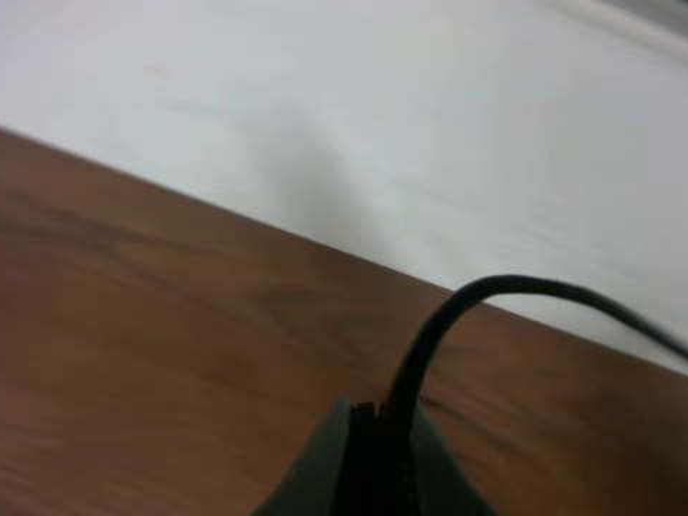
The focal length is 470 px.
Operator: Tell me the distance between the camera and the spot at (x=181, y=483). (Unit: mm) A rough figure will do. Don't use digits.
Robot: Four hundred sixteen millimetres
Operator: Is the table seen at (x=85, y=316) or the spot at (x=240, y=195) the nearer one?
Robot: The table seen at (x=85, y=316)
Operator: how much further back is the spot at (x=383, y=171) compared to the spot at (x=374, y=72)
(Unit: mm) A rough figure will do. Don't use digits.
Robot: Seventy-eight millimetres
